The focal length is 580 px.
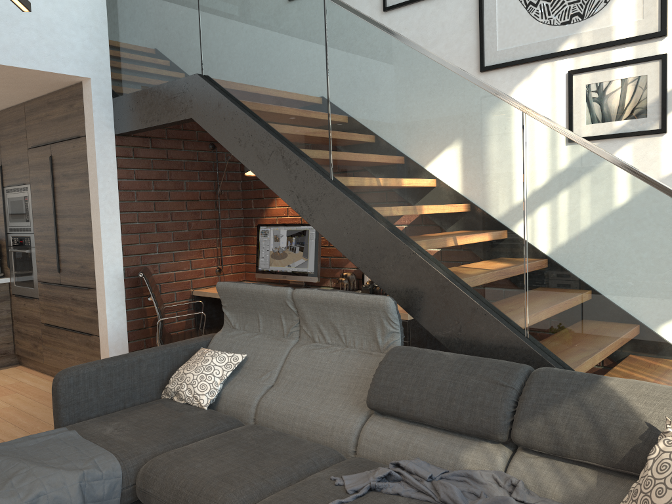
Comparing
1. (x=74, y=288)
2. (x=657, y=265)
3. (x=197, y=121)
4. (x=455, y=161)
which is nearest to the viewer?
(x=657, y=265)

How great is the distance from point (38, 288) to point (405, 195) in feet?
12.5

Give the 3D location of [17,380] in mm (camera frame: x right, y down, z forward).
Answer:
(-2768, 1120, 5055)

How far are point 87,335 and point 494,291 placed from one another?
3.35 m

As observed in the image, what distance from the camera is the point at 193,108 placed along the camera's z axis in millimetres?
3711

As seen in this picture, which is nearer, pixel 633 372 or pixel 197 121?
pixel 633 372

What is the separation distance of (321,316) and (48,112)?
3.18 meters

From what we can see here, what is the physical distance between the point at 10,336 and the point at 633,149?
17.9ft

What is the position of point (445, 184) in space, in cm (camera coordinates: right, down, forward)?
(50, -30, 263)

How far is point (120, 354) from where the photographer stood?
443 centimetres

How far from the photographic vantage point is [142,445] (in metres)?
2.49

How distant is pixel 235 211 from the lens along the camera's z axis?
207 inches

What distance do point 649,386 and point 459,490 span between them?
0.72 metres

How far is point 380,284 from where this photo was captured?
2.85 m

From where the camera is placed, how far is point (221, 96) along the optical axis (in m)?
3.53

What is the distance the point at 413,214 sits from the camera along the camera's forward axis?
2.75 metres

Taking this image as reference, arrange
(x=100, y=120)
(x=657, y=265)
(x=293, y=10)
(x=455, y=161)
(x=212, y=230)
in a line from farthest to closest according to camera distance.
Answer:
1. (x=212, y=230)
2. (x=100, y=120)
3. (x=293, y=10)
4. (x=455, y=161)
5. (x=657, y=265)

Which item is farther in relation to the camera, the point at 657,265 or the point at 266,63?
the point at 266,63

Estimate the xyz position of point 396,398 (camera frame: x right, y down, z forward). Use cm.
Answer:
(25, 60, 239)

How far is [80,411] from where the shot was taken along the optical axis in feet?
9.43

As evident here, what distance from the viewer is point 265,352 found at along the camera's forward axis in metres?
3.14

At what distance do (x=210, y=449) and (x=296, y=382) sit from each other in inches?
23.4

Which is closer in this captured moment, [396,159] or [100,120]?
[396,159]
